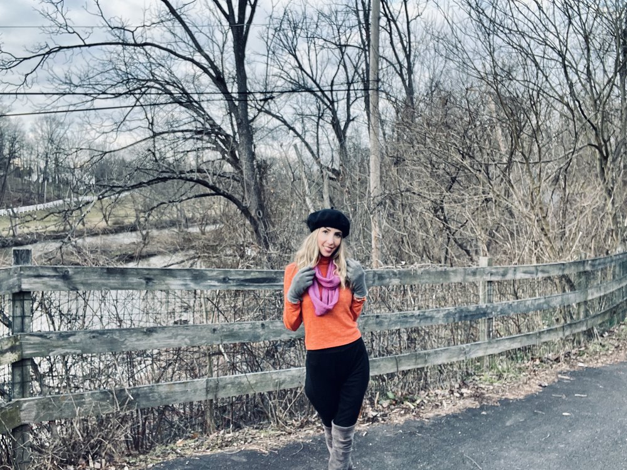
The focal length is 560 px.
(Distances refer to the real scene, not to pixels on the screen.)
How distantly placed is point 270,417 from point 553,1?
7.91 m

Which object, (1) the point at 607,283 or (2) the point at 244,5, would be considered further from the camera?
(2) the point at 244,5

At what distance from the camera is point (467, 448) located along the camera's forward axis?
15.1 feet

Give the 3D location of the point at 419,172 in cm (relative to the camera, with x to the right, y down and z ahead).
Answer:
(228, -134, 1194)

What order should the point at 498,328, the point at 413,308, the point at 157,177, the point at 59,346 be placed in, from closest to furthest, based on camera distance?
1. the point at 59,346
2. the point at 413,308
3. the point at 498,328
4. the point at 157,177

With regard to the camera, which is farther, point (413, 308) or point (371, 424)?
point (413, 308)

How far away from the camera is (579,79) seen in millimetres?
9336

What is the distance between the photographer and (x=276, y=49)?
80.8 feet

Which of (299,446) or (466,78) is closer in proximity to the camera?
(299,446)

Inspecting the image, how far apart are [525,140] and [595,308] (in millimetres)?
3457

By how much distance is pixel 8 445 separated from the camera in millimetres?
3645

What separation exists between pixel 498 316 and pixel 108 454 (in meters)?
4.72

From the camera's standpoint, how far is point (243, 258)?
25.1ft

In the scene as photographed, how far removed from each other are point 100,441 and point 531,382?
15.6 feet

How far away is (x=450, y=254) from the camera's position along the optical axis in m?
11.2

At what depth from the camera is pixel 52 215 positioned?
14.3m

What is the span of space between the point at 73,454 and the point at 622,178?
1275 centimetres

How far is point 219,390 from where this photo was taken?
4.50 metres

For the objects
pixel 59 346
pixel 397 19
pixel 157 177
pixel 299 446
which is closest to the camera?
pixel 59 346

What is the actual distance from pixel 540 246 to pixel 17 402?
7.54m

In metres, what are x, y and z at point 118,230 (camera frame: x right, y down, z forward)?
(-6.07, -0.13, 17.39)

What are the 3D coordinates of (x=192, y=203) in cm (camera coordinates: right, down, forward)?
(-429, -112, 1972)

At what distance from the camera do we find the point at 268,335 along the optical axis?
470 cm
